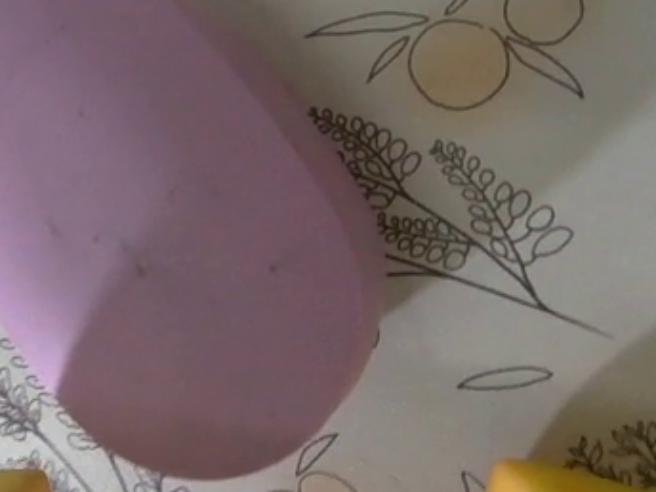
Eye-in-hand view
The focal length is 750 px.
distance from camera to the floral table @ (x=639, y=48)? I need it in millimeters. 85
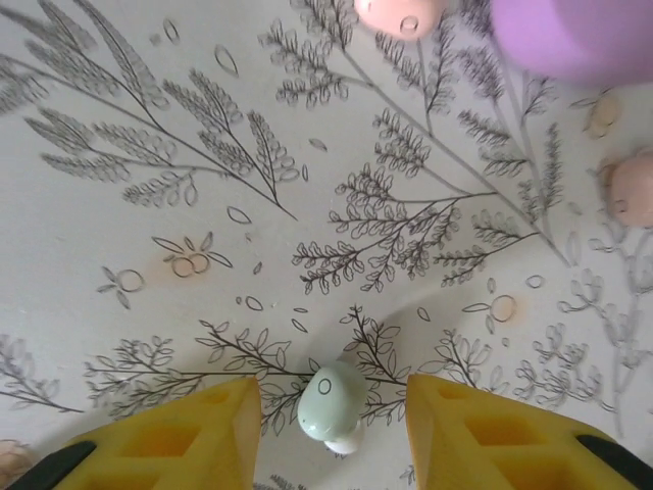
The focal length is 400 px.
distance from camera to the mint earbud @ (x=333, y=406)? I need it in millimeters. 105
